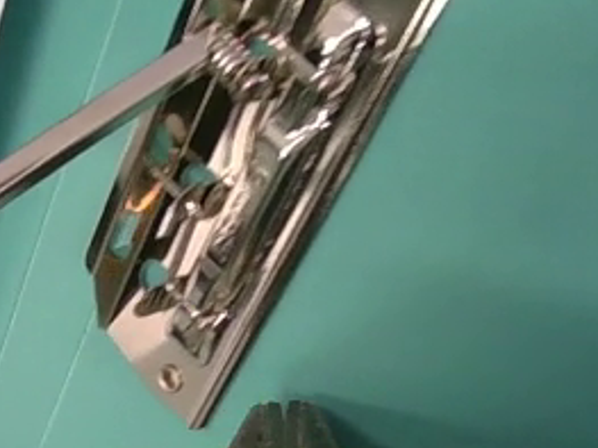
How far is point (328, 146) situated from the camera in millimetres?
135

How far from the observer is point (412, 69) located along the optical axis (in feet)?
0.415

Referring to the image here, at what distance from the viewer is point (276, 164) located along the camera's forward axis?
0.140m

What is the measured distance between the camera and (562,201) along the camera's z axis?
11.6cm

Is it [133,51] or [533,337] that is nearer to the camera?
[533,337]

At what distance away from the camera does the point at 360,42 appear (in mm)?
129

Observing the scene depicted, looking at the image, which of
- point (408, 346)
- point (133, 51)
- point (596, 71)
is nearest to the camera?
point (596, 71)

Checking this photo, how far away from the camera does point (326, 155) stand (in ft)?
0.444

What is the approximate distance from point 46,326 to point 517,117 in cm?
11.5

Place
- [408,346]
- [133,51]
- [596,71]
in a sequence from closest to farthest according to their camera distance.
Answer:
[596,71], [408,346], [133,51]

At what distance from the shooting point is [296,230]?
14.1 cm

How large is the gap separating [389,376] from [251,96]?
4.8 centimetres

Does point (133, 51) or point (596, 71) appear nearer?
point (596, 71)

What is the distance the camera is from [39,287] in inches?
7.42

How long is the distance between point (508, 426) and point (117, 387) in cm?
8.5

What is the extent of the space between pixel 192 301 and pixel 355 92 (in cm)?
4.9

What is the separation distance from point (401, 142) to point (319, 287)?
28 mm

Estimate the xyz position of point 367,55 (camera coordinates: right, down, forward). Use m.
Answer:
(0.010, -0.023, 0.129)

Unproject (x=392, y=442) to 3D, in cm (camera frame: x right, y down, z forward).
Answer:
(1.5, 3.4, 13.9)

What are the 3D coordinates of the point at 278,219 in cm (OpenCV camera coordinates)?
(-0.3, 0.0, 14.2)

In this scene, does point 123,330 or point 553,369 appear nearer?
point 553,369

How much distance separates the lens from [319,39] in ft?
0.438

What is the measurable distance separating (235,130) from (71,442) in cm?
8.9
